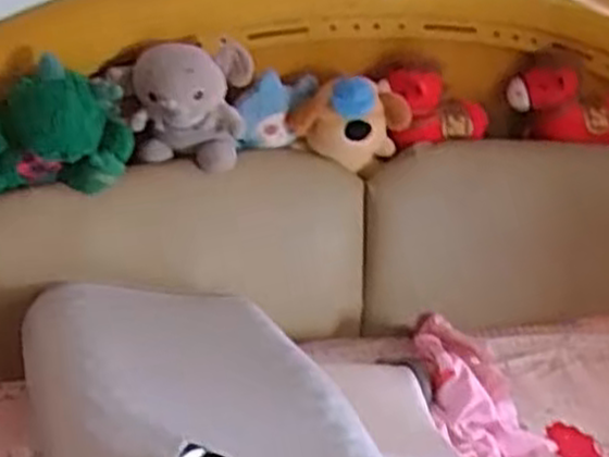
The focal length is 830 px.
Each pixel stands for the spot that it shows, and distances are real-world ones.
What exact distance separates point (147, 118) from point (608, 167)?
0.802 m

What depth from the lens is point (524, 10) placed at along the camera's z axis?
56.72 inches

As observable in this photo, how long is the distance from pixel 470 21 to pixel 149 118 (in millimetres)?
555

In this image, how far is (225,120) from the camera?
1227mm

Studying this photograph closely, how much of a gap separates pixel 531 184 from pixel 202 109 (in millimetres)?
615

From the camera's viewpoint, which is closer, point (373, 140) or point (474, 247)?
point (373, 140)

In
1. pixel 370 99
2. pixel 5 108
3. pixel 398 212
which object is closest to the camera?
pixel 5 108

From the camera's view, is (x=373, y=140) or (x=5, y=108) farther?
(x=373, y=140)

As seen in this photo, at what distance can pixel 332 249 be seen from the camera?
58.27 inches

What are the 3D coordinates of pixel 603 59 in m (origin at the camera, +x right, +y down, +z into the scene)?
(0.521, -0.300, 1.540)

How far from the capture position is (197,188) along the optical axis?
134.2 cm

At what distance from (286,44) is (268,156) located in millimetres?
178

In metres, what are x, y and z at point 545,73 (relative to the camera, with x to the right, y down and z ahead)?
(0.405, -0.266, 1.475)

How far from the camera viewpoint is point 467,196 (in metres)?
1.476

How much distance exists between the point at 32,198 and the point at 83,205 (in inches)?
3.44

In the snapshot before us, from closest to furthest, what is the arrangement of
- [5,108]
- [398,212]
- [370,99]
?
[5,108], [370,99], [398,212]

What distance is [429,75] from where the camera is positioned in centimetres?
135.9

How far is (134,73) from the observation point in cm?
119.4

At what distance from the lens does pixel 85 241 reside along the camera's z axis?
55.13 inches

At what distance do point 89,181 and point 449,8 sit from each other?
63.8cm

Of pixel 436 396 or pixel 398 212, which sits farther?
pixel 398 212

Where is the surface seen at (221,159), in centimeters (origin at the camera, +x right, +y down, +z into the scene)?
(-13.1, -10.8, 128.1)

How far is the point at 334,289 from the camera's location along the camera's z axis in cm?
152.8
